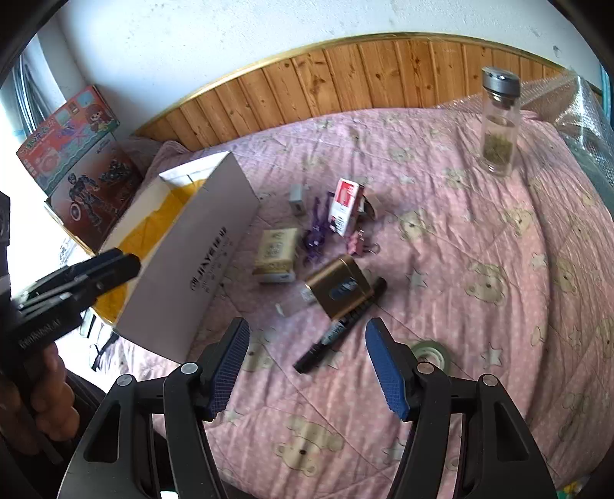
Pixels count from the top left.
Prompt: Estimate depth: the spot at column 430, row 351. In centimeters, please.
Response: about 19.3 centimetres

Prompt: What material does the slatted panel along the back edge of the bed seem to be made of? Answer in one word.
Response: Wood

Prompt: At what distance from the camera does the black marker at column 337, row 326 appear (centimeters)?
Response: about 23.3 centimetres

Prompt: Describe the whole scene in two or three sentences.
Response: A two-fingered black gripper is held over a bed covered with a pink bedspread printed with bears and stars. Small items such as a black marker-like object, little boxes and a purple object lie in the middle, with an open white box to the left and a dark-lidded clear jar at the upper right. Behind the bed are a wooden slatted panel and a pale wall, and a hand is partly visible at the left edge.

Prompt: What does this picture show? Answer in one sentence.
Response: A wide-angle view past black gripper fingers shows assorted small items and a white box lying on a pink bedspread with a teddy bear pattern.

